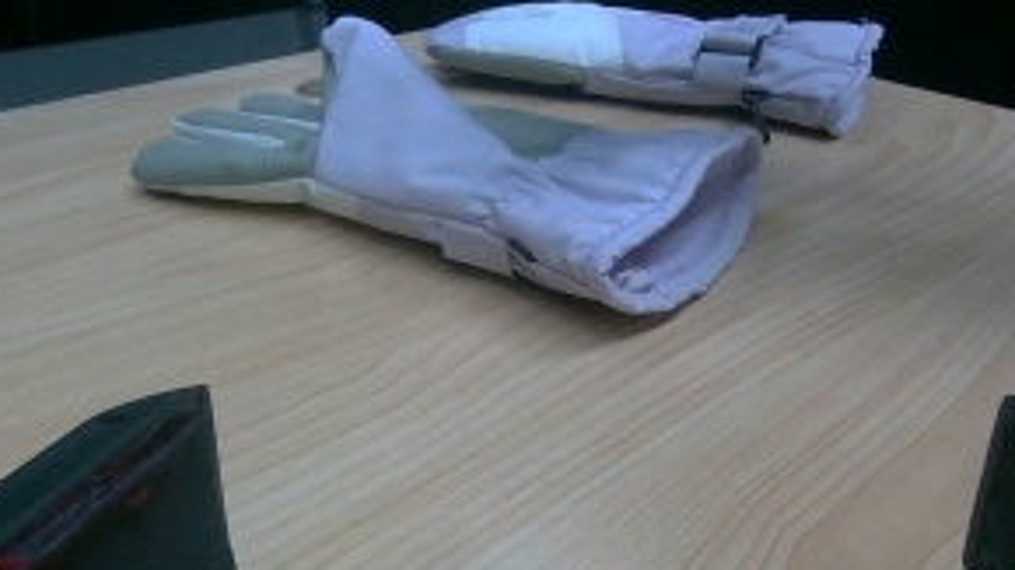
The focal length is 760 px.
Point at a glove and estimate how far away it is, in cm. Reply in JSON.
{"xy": [778, 68], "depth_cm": 36.7}
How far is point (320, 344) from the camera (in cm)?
23.2
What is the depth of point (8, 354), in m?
0.228
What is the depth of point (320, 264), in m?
0.273
